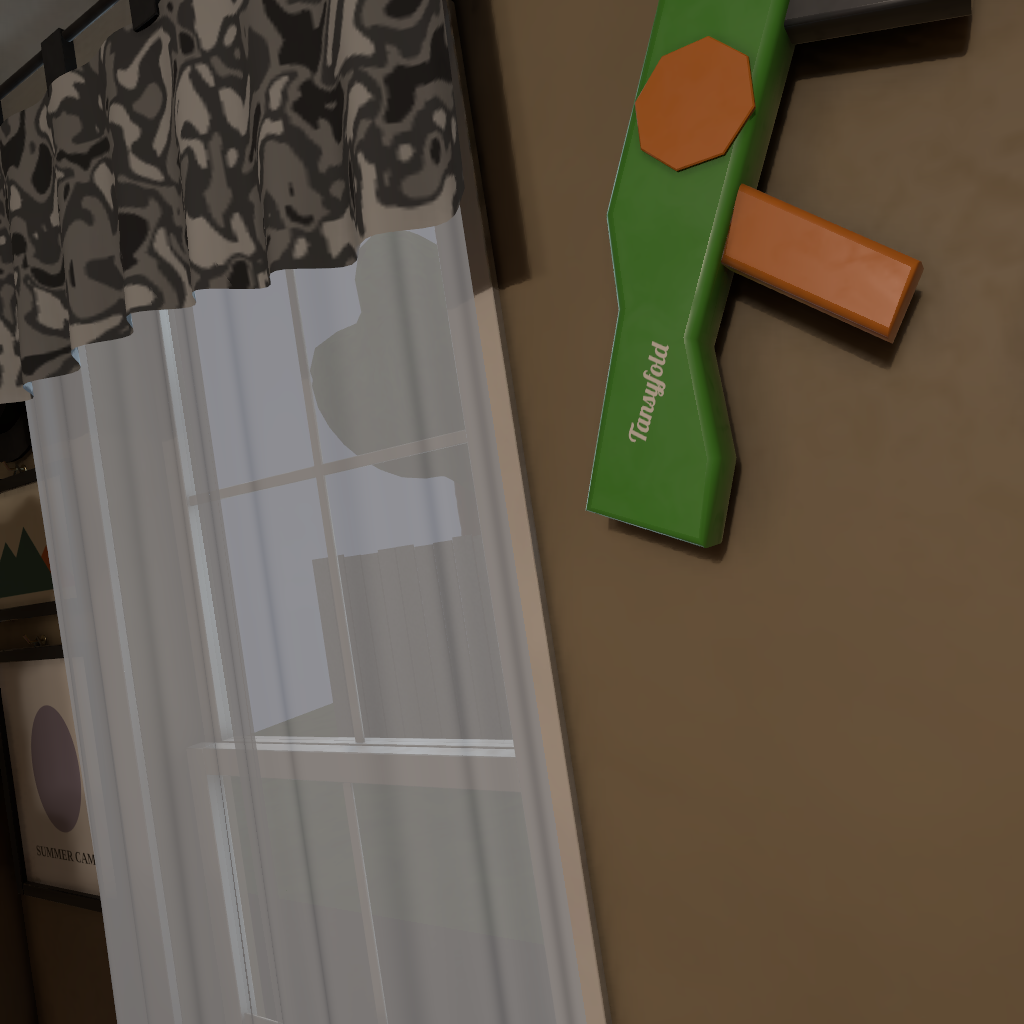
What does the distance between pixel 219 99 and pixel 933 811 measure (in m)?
0.77

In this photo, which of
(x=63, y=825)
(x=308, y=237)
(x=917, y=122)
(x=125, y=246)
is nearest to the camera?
(x=917, y=122)

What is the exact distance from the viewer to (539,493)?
0.67 metres

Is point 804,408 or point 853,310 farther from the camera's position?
point 804,408

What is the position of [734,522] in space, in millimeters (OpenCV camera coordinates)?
(166, 8, 584)

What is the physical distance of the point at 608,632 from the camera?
64.4cm

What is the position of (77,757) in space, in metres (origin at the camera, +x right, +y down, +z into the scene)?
(-0.589, 0.333, 1.059)

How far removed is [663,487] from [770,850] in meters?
0.29

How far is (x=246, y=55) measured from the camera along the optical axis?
62.9 cm

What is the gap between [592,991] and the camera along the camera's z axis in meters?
0.66

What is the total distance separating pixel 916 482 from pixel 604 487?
8.14 inches

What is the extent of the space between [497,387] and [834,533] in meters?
0.29

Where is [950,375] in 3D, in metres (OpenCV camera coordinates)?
(0.284, -0.088, 0.505)

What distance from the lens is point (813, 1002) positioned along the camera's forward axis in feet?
1.89

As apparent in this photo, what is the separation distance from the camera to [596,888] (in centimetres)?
66.5

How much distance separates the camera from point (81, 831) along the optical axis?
1.06 meters

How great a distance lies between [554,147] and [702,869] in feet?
1.95

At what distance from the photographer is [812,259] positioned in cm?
48.5

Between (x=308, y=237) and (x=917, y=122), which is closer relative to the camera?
(x=917, y=122)

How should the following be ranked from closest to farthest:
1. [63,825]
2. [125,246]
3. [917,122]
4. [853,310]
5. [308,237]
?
[853,310]
[917,122]
[308,237]
[125,246]
[63,825]

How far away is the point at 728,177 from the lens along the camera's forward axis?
1.644 feet

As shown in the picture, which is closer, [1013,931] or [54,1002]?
[1013,931]

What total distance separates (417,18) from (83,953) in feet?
4.06
